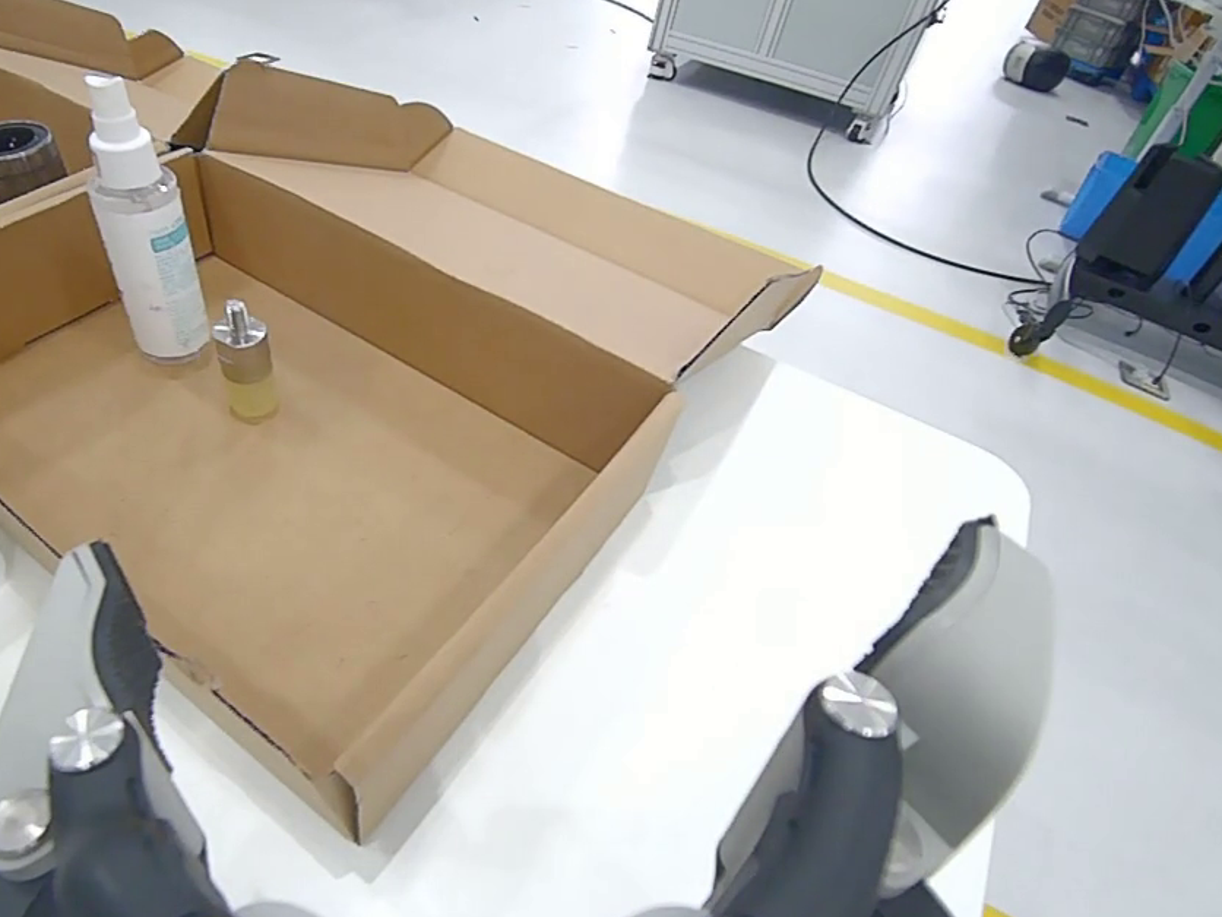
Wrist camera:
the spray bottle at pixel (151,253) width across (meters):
0.042
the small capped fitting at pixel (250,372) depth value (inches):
13.6
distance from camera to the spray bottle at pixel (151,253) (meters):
0.341
